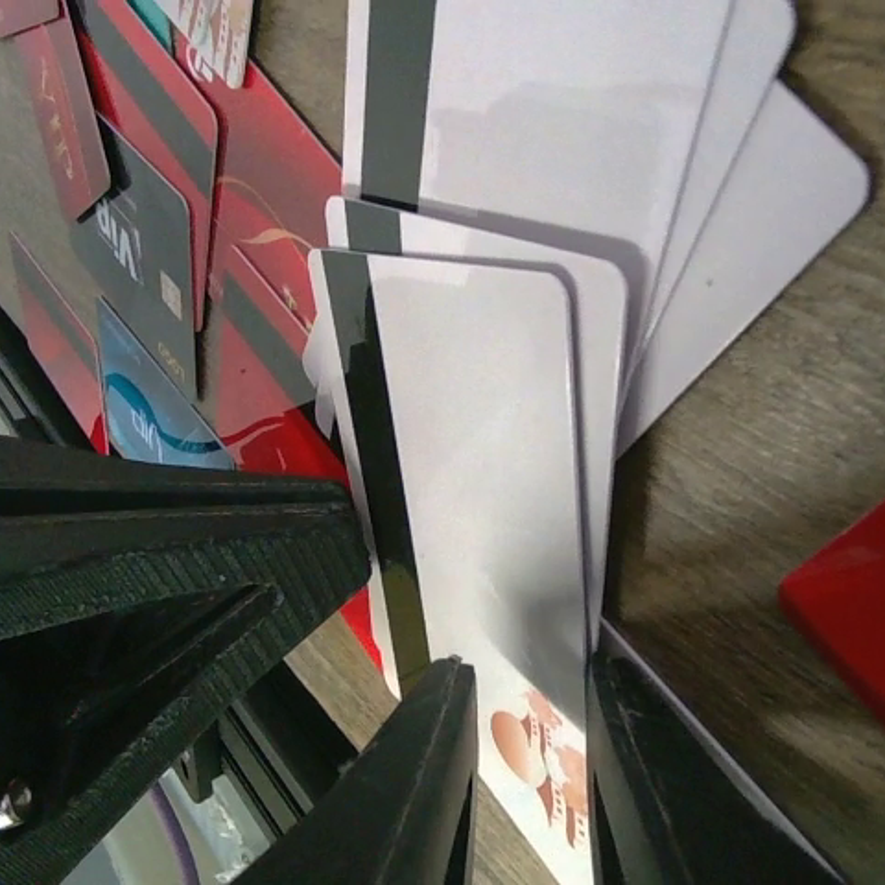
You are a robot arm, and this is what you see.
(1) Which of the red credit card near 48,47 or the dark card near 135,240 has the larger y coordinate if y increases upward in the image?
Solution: The red credit card
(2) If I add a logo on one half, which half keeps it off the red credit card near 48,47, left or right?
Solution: Right
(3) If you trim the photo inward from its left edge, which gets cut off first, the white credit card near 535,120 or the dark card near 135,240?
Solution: The dark card
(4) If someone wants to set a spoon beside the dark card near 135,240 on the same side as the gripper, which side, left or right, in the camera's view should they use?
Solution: Right
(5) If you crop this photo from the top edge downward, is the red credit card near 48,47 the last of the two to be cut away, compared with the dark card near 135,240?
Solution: No
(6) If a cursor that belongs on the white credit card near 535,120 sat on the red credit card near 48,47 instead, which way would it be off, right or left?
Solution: Left
